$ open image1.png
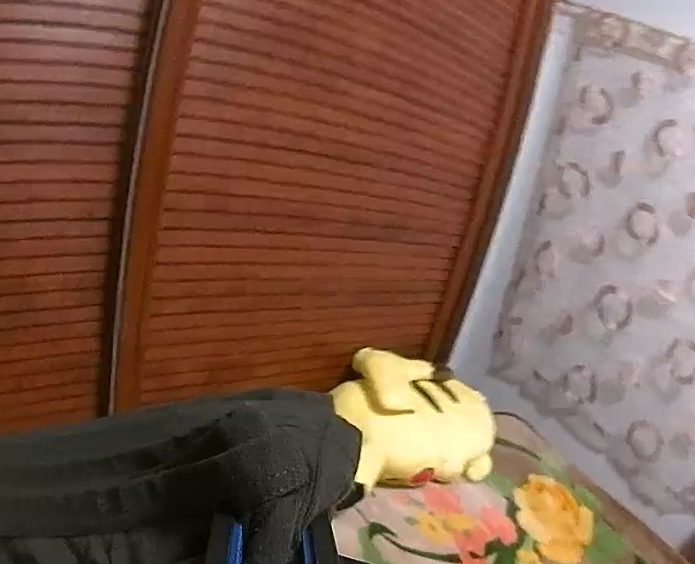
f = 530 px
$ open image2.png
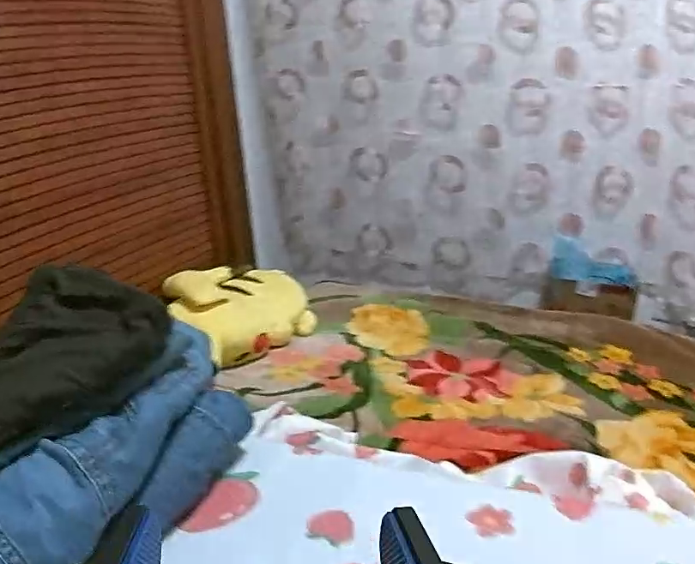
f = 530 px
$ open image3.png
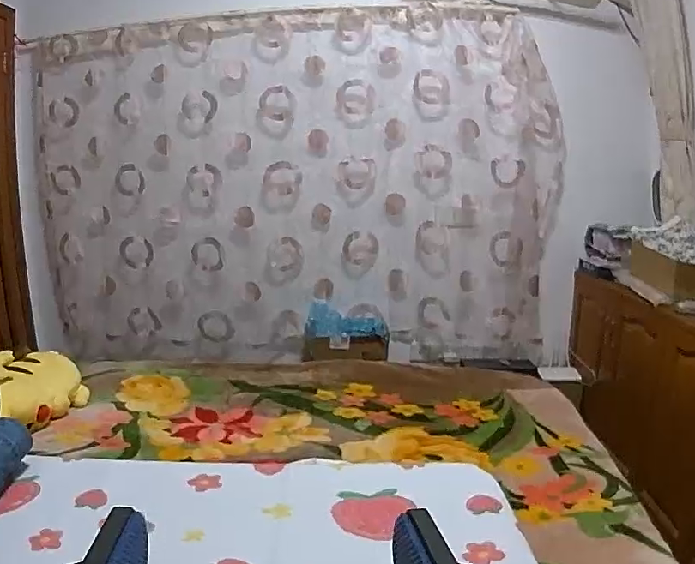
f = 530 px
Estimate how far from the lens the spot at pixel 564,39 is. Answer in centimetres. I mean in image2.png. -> 171.1
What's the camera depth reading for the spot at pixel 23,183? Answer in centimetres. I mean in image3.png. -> 207.5
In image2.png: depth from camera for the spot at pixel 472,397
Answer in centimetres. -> 106.0
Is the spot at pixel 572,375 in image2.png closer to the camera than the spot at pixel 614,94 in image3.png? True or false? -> true
